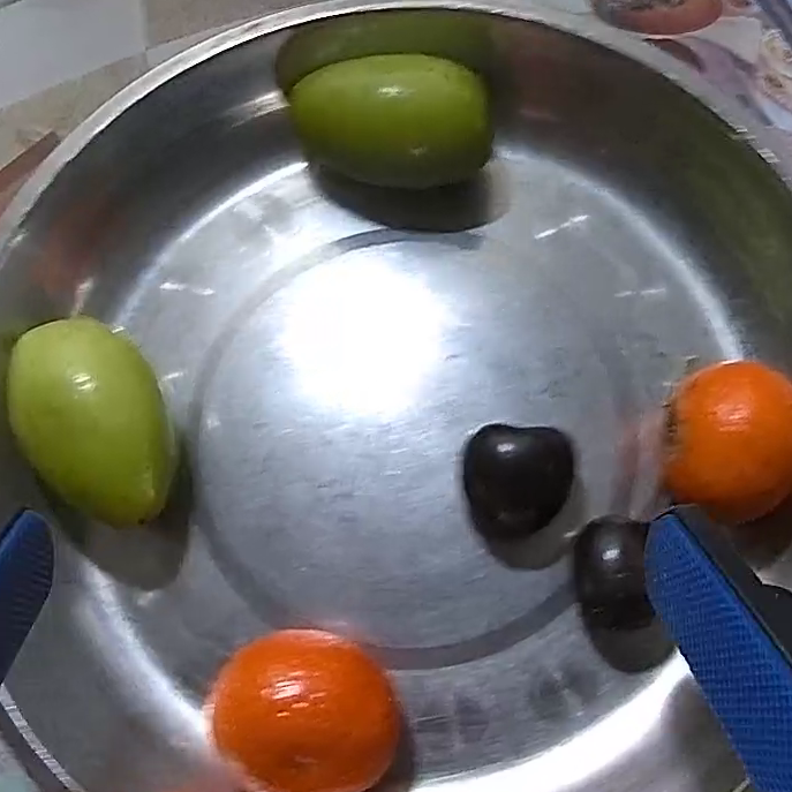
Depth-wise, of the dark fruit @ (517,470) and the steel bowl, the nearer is the dark fruit.
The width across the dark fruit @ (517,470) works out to 2.4cm.
